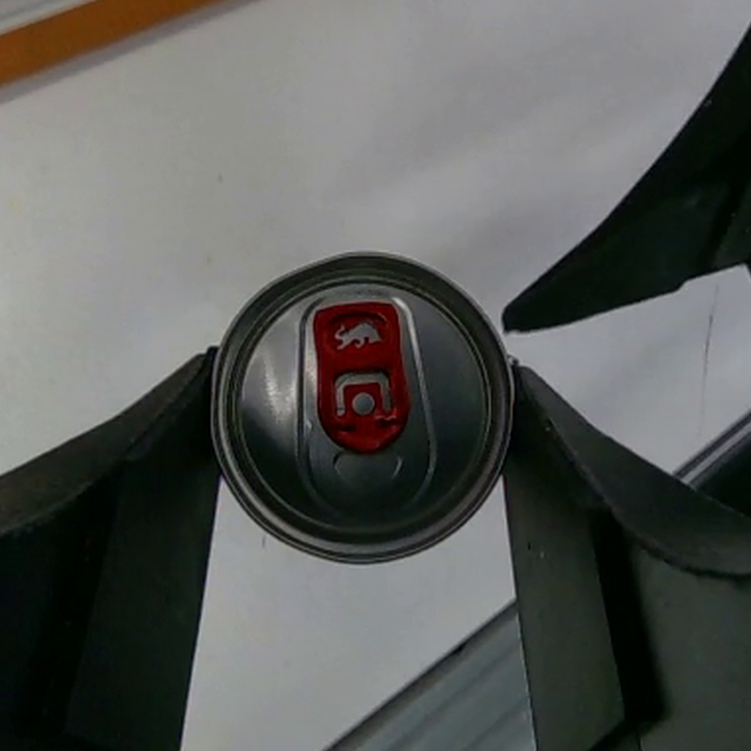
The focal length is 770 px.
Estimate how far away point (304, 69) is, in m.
0.41
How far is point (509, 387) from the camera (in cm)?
13.2
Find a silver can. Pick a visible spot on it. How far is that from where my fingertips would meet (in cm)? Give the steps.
Where the fingertips would meet: at (370, 378), depth ~ 14.9 cm
Silver can: at (361, 385), depth ~ 13.0 cm
Forward = object depth - fingertip depth = 13.0 - 14.9 = -1.9 cm
Right of the fingertips ~ -0.1 cm
Down from the fingertips ~ -0.1 cm
Total distance = sqrt(forward**2 + right**2 + down**2) = sqrt((-1.9)**2 + (-0.1)**2 + (-0.1)**2) = 1.9 cm
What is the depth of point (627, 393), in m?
0.48
